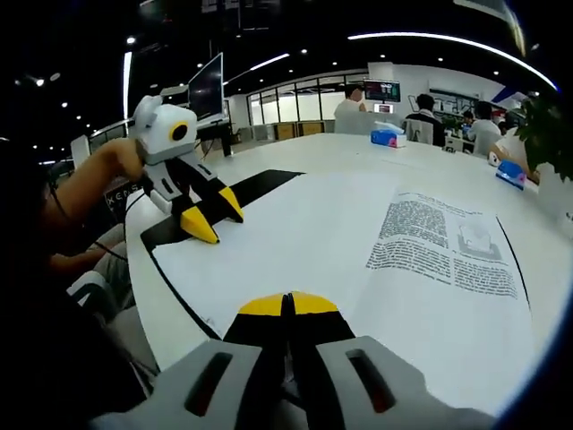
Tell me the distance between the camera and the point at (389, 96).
2.30 m.

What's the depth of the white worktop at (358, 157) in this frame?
0.49 m.

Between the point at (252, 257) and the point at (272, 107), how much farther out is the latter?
5.16 m.

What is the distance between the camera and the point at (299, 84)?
4.94 m.

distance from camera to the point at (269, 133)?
5.51 m.

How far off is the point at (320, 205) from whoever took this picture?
0.25 m.

